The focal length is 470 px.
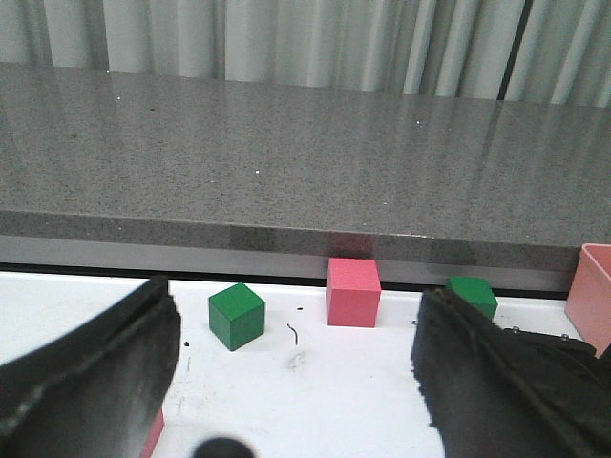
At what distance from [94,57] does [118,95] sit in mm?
261

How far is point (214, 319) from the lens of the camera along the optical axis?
54.2 centimetres

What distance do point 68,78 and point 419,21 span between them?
80.2 centimetres

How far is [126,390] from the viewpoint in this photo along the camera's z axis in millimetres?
87

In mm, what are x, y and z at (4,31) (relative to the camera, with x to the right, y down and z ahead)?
(-707, -412, 1102)

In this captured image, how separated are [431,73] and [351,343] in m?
0.816

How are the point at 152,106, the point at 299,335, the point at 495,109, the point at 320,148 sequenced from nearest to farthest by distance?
1. the point at 299,335
2. the point at 320,148
3. the point at 152,106
4. the point at 495,109

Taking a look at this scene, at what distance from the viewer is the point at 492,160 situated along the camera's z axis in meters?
0.821

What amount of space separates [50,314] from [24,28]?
0.855 meters

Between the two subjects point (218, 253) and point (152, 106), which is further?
point (152, 106)

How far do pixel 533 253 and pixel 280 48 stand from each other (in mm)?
770

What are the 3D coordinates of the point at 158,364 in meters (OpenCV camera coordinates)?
(-0.031, 0.033, 0.099)

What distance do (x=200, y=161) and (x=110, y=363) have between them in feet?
2.231

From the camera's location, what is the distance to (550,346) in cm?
37.6

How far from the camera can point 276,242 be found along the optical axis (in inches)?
23.89

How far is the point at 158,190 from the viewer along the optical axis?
0.654m

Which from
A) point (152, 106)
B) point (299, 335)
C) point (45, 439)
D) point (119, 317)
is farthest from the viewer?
point (152, 106)

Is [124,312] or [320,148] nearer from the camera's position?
[124,312]

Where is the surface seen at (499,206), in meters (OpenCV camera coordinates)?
(0.279, -0.002, 0.679)

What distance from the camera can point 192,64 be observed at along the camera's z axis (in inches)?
44.51

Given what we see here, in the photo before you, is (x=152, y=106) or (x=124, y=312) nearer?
(x=124, y=312)

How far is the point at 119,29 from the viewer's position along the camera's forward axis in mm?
1088

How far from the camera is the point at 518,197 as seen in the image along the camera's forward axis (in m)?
0.707
